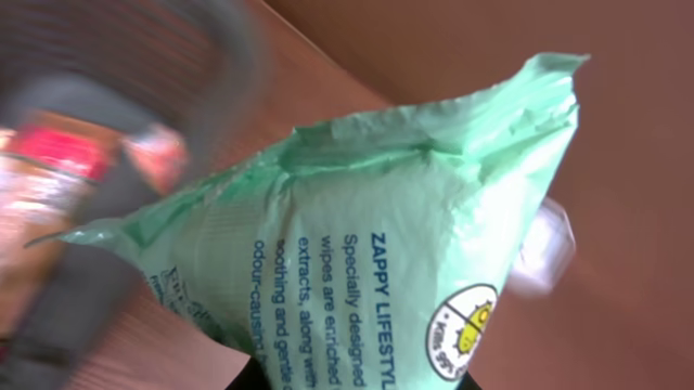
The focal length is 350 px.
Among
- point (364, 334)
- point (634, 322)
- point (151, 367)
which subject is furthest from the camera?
point (634, 322)

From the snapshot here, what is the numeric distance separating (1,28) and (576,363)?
95.5 centimetres

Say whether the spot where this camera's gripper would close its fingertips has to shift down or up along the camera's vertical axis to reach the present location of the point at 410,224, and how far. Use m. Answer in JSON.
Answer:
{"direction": "up", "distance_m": 0.029}

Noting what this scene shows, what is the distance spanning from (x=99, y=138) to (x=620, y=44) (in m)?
0.627

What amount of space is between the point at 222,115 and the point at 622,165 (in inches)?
23.66

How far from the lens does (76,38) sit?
0.439 meters

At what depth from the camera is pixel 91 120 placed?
0.433m

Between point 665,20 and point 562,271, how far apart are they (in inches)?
18.28

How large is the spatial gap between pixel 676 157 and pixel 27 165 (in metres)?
0.795

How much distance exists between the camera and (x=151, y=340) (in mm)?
431

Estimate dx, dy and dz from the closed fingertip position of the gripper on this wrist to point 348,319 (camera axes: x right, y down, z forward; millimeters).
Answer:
(1, -12, -34)

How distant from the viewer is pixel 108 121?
1.441 feet

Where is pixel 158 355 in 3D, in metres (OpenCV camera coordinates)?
(-0.236, 0.197, 0.429)

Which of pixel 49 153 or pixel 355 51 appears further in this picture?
pixel 355 51

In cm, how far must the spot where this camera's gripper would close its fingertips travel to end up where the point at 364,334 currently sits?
3.6

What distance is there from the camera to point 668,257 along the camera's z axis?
612 mm

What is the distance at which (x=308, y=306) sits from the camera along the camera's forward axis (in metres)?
0.063

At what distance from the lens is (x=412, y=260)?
62mm

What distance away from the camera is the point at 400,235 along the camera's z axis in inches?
2.49

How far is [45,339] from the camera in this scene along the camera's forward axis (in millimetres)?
371

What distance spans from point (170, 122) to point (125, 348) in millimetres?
288

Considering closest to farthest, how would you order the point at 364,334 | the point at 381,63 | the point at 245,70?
1. the point at 364,334
2. the point at 245,70
3. the point at 381,63

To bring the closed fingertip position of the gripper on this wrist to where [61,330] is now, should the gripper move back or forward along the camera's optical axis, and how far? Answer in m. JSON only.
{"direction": "forward", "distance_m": 0.281}

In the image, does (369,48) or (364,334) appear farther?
(369,48)

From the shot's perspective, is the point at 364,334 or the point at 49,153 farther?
the point at 49,153

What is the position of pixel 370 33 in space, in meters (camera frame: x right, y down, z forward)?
(0.032, -0.265, 0.569)

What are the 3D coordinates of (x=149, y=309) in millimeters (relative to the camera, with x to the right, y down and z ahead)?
(-254, 142, 439)
